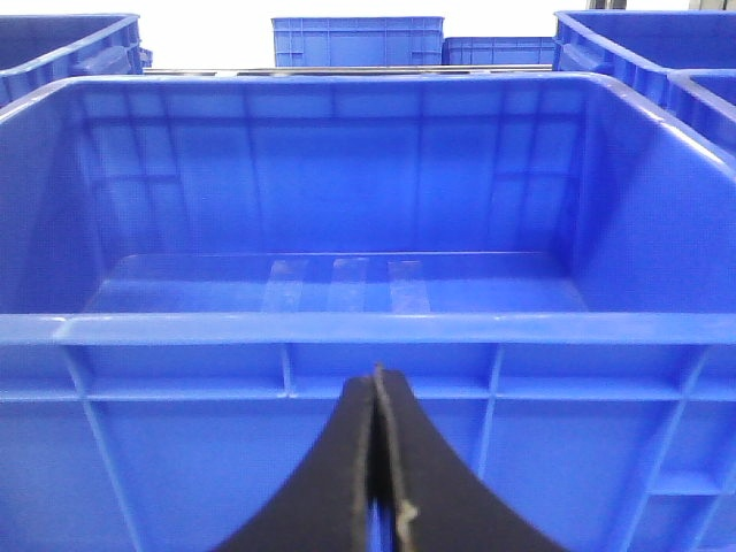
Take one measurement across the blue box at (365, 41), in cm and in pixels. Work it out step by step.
True size ~ 41.1 cm
Edge pixels: (274, 41), (442, 41)
Size in the image = 442 - 274 = 168 px
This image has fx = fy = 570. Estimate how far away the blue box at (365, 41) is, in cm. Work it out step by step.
Depth = focal length * true size / size in the image = 570 * 41.1 / 168 = 139.4 cm
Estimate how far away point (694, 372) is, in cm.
18.1
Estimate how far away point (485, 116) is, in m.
0.454
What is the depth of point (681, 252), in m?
0.323
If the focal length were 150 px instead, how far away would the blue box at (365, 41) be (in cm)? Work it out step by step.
Depth = focal length * true size / size in the image = 150 * 41.1 / 168 = 36.7 cm
